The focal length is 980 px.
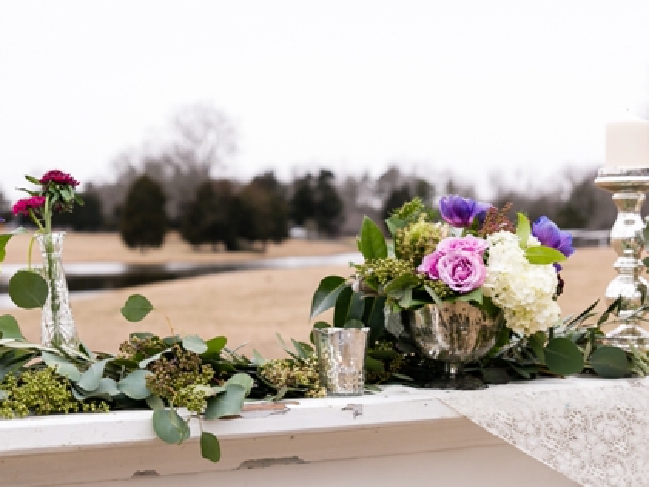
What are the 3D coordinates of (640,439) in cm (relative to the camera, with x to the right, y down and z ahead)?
(42, 27, 136)

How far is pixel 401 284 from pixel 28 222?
0.53 metres

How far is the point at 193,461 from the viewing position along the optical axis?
115 centimetres

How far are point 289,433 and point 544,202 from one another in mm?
4676

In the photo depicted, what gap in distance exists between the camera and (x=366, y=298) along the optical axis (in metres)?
1.28

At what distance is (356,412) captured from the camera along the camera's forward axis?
1.12 metres

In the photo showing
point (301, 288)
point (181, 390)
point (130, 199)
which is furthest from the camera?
point (301, 288)

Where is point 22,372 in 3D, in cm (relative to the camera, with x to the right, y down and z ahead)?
(-34, 15, 108)

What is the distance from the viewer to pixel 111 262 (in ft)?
23.1

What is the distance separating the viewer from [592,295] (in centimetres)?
1001

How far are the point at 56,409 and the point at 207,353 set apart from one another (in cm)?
20

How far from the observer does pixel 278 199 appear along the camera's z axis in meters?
4.94

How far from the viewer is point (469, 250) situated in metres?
1.16

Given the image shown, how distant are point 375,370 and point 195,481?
279mm

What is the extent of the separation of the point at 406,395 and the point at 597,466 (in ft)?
1.00

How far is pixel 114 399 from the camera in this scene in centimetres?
108

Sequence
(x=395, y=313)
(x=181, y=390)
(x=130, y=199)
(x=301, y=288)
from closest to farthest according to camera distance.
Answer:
1. (x=181, y=390)
2. (x=395, y=313)
3. (x=130, y=199)
4. (x=301, y=288)

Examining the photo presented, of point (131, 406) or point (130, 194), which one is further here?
point (130, 194)

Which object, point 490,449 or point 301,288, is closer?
point 490,449

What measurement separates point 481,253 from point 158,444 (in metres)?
0.44

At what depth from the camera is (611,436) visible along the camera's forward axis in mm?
1329

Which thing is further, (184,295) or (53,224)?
(184,295)

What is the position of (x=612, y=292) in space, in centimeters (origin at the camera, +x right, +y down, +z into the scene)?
(43, 7, 152)
